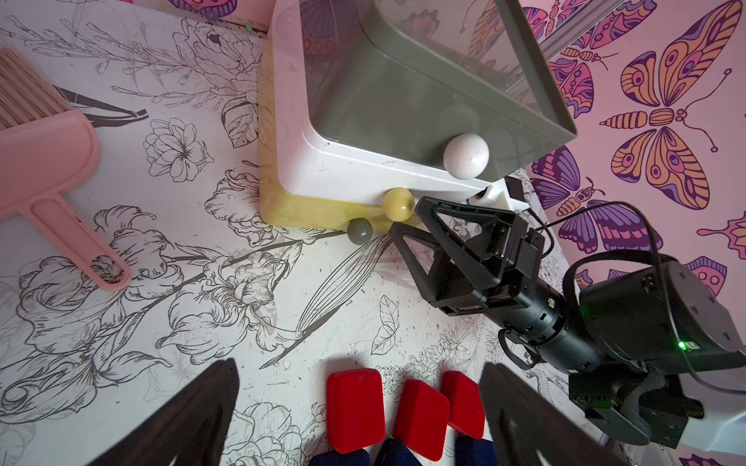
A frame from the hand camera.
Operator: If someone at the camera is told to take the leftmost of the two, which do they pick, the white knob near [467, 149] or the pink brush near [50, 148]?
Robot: the pink brush
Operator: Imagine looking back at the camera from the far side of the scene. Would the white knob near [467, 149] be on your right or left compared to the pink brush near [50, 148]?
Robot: left
